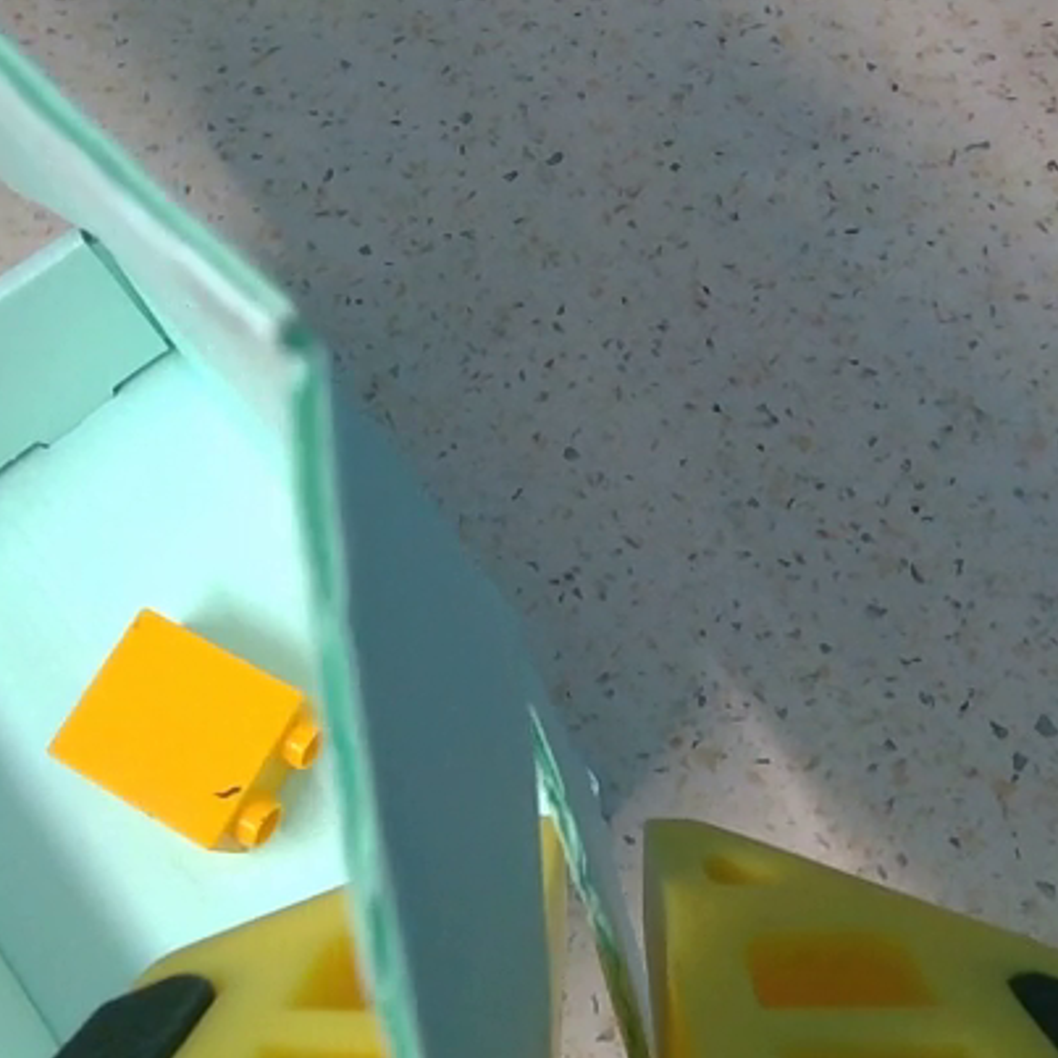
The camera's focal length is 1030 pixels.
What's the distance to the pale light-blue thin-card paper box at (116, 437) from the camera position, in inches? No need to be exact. That's 9 inches.
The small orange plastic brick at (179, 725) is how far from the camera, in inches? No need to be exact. 7 inches from the camera.
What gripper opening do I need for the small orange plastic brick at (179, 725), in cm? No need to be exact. Something like 4 centimetres.
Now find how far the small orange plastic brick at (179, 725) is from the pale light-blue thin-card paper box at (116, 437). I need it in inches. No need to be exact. I'd say 3 inches.
